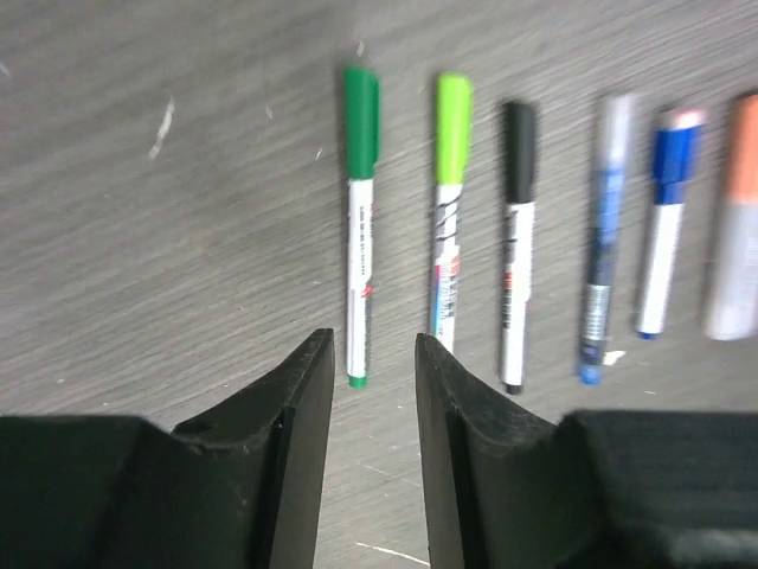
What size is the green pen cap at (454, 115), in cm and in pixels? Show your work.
True size ≈ 4.2 cm
Edge pixels: (453, 184), (455, 74)
Apparent size = √((455 − 453)² + (184 − 74)²) = 110 px
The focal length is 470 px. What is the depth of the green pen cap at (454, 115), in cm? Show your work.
Depth = focal length × true size ÷ apparent size = 470 × 4.2 ÷ 110 = 17.9 cm
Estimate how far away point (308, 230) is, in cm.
20.2
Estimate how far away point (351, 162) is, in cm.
18.5
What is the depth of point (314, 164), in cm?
19.1
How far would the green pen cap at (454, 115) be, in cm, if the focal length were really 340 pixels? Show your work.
Depth = focal length × true size ÷ apparent size = 340 × 4.2 ÷ 110 = 13.0 cm
